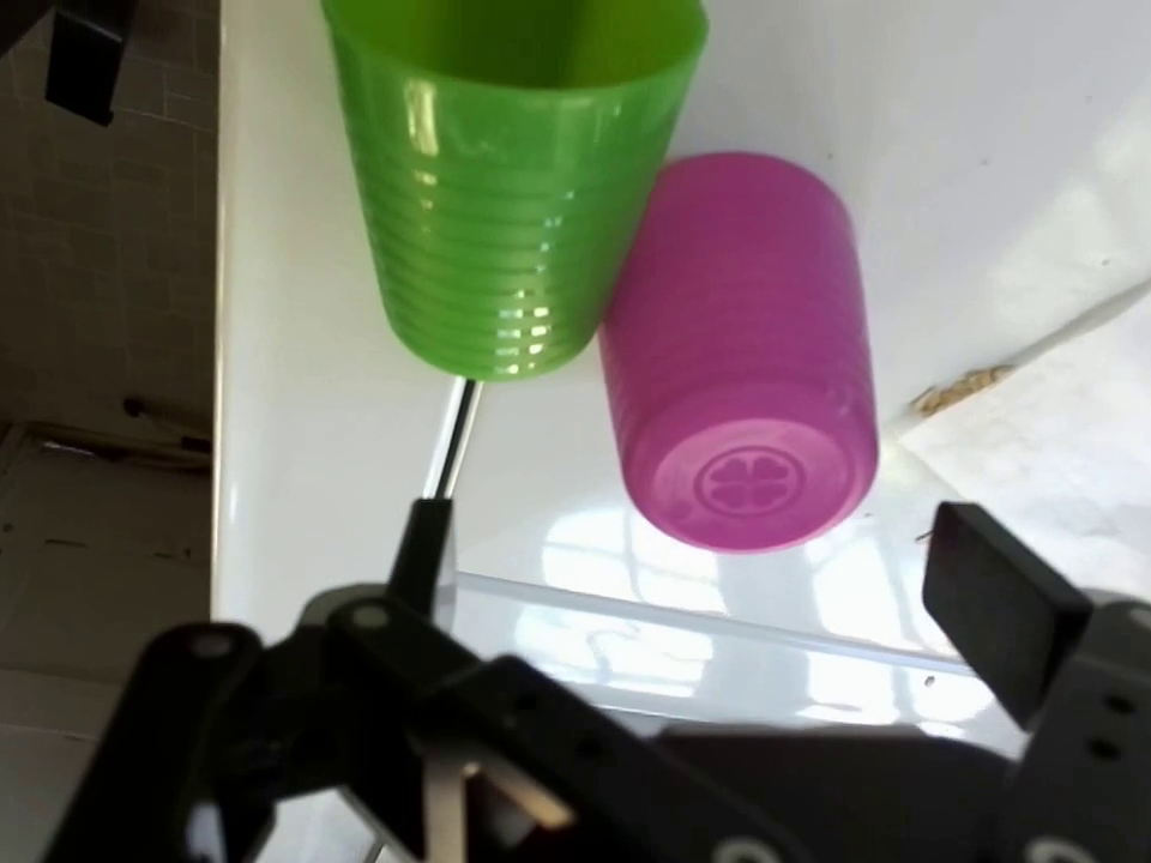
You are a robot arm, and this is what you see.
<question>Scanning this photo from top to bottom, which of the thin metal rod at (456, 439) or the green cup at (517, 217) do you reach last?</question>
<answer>The thin metal rod.</answer>
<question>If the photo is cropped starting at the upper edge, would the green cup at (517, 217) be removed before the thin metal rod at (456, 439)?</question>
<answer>Yes.</answer>
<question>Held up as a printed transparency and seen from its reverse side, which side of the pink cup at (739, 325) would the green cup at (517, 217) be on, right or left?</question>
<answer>Right.</answer>
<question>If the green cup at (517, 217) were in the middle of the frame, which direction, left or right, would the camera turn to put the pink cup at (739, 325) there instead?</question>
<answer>Right.</answer>
